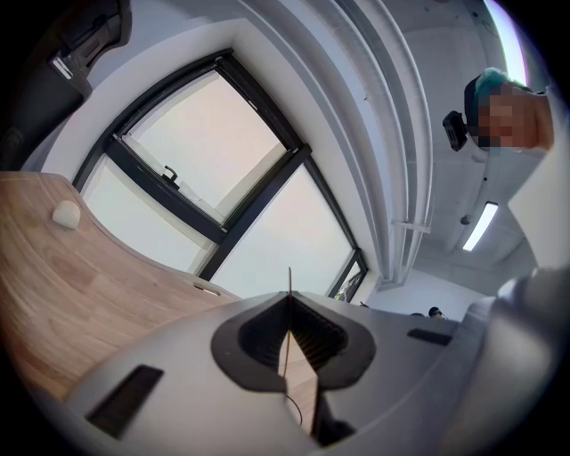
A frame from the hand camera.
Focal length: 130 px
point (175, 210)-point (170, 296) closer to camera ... point (170, 296)
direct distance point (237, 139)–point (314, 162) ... 0.631 metres
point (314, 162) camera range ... 1.039 metres
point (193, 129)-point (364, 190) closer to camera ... point (193, 129)
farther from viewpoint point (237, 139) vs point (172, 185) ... point (237, 139)
